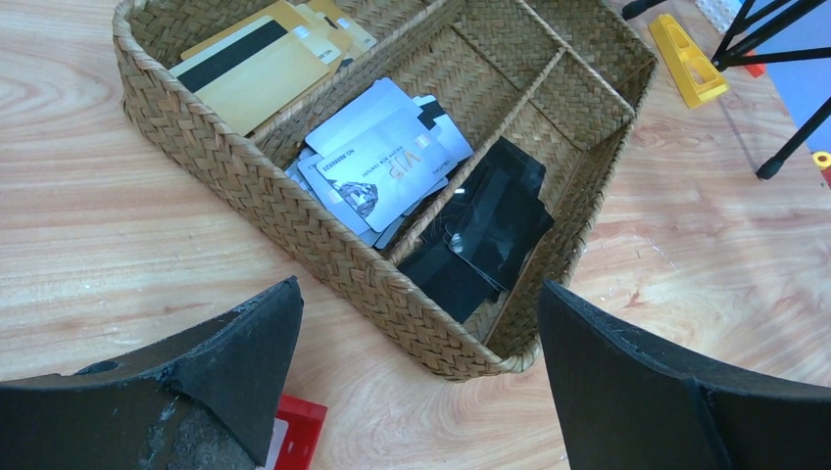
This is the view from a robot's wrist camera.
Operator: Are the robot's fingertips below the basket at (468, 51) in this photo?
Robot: yes
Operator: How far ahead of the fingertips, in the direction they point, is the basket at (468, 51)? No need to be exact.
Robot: 28 cm
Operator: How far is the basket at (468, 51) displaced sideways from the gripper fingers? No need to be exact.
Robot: right 4 cm
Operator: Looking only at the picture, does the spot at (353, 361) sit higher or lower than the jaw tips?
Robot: lower
